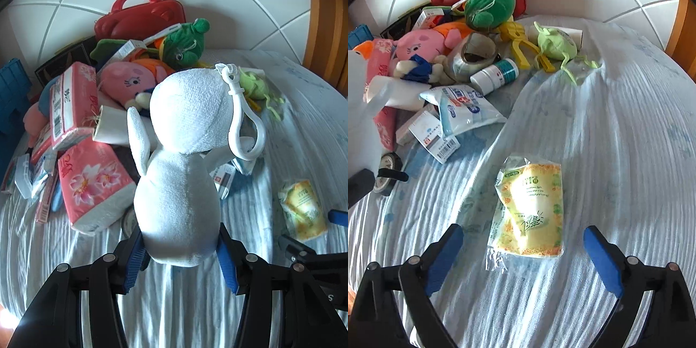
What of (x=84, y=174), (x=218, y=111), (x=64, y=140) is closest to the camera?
(x=218, y=111)

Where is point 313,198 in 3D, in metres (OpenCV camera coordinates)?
(0.166, 0.027, 0.143)

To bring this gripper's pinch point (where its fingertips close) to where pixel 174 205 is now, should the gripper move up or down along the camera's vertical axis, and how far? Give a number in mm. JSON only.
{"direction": "up", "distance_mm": 25}

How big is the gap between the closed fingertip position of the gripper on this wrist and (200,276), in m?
0.07

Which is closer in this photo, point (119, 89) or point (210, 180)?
point (210, 180)

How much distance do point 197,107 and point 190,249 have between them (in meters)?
0.08

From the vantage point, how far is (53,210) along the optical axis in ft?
0.67

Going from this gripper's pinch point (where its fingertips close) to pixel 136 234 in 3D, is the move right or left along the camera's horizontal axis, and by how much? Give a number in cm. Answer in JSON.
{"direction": "left", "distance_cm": 2.9}

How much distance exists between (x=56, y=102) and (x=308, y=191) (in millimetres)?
370

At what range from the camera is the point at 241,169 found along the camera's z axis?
16.6 cm

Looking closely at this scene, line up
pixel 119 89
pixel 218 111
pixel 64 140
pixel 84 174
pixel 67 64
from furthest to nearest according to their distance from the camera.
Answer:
pixel 67 64, pixel 119 89, pixel 64 140, pixel 84 174, pixel 218 111

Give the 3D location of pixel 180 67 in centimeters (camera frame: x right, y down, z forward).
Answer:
(1.0, -21.5, 28.3)

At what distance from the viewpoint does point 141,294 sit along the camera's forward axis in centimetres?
14.3

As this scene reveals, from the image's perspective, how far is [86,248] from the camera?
180 mm

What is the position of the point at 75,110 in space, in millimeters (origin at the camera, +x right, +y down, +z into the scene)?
(-129, -85, 178)

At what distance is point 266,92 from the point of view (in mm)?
254

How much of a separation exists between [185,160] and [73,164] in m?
0.16

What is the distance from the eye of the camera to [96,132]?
0.556 feet

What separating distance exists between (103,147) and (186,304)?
20.5 cm

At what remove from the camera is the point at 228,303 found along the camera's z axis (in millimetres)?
125

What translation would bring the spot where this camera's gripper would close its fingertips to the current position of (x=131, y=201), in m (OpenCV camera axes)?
(-0.054, -0.010, 0.055)

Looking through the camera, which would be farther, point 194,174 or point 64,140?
point 64,140

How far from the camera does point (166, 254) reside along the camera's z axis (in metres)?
0.09

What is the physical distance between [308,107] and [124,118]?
0.39 m

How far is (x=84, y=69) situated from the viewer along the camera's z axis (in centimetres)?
18.8

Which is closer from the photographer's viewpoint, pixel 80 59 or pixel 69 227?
pixel 69 227

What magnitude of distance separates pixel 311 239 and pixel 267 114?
0.22 meters
